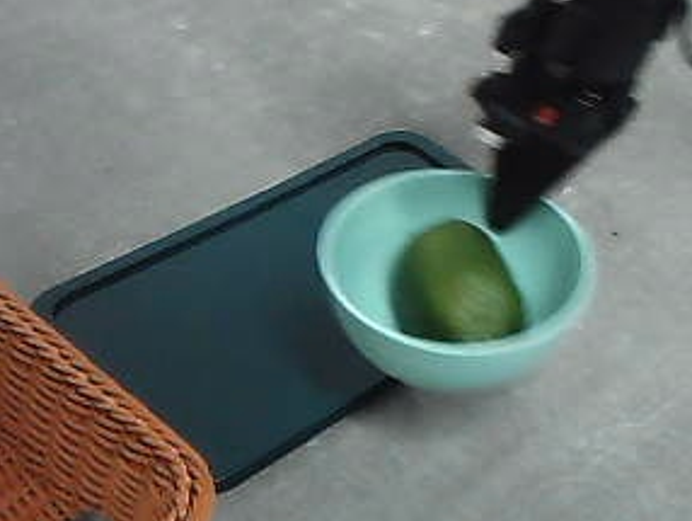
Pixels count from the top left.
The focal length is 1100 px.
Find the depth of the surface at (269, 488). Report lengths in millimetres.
524
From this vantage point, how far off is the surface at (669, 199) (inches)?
26.7
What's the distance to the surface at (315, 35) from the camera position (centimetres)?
83.1
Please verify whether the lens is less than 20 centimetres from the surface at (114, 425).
Nope
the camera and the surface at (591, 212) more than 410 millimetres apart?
Yep
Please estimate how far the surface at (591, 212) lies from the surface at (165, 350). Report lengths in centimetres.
26.9
